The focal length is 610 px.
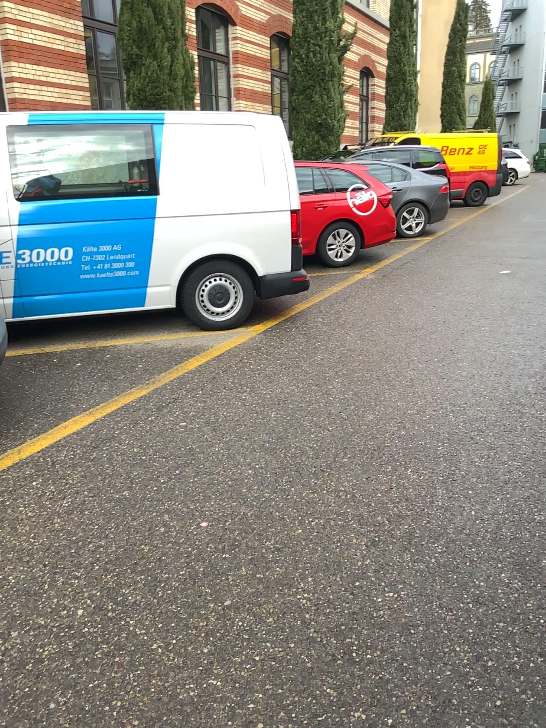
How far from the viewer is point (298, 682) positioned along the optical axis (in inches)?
72.6

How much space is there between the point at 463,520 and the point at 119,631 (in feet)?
4.88

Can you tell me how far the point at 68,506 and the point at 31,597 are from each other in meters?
0.61

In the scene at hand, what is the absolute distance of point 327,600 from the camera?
218 centimetres

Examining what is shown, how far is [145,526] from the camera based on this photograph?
8.65 ft

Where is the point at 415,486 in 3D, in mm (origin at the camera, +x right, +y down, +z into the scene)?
(690, 627, 2914)

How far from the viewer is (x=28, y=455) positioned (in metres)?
3.29

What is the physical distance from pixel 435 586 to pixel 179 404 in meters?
2.14

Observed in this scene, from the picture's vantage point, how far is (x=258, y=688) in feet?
5.98

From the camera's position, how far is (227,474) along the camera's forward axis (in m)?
3.05

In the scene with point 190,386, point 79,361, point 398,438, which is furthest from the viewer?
point 79,361

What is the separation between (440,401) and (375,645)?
85.1 inches

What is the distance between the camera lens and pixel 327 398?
13.1 feet

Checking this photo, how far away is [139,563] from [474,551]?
1.34 meters

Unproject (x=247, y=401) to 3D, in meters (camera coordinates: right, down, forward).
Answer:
(-0.16, 0.29, 3.95)

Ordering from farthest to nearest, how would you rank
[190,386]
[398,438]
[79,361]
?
[79,361] > [190,386] > [398,438]

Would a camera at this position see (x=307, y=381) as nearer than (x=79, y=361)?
Yes

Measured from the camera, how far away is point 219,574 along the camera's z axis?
91.0 inches

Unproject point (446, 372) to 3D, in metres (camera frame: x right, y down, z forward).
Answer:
(1.25, 0.12, 4.34)

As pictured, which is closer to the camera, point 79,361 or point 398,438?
point 398,438

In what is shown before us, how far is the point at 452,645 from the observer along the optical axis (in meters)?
1.97

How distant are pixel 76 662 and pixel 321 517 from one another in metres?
1.15

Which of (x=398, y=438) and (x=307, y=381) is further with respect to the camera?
(x=307, y=381)
